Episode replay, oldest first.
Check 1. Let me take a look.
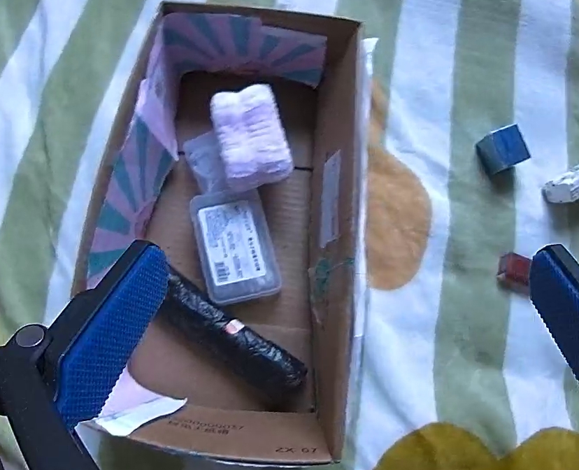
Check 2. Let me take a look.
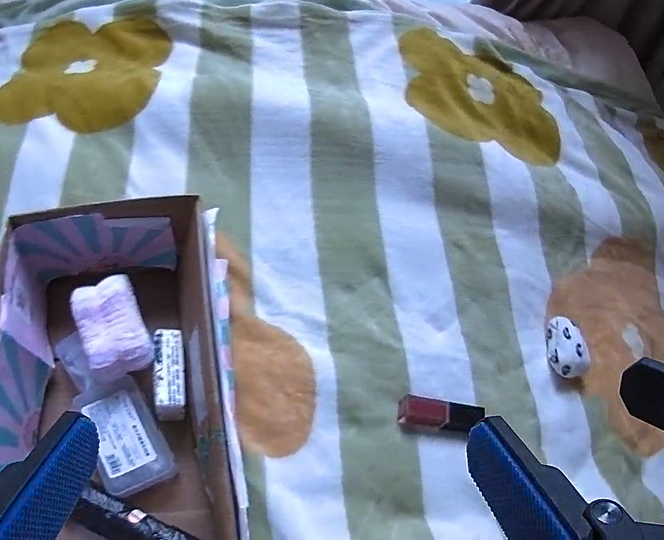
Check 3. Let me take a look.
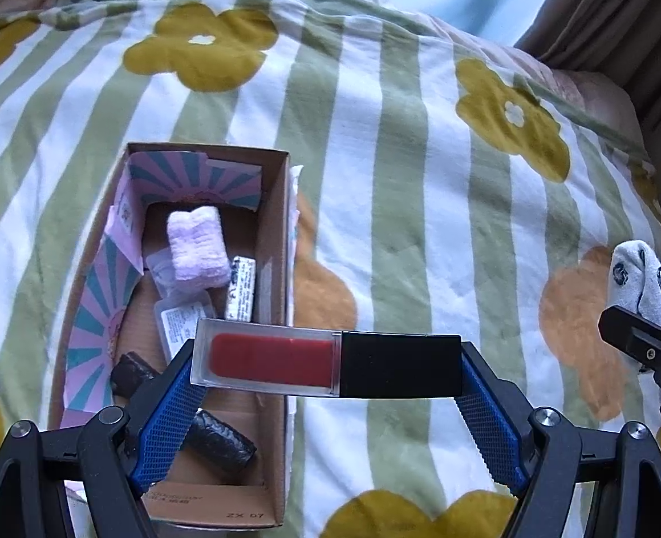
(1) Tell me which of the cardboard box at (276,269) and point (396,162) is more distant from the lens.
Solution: point (396,162)
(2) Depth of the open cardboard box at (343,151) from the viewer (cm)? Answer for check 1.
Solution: 29.7
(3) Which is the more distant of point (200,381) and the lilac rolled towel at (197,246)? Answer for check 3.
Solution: lilac rolled towel at (197,246)
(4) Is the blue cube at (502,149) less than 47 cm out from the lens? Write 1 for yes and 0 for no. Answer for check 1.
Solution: 1
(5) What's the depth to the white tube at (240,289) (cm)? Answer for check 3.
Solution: 31.1
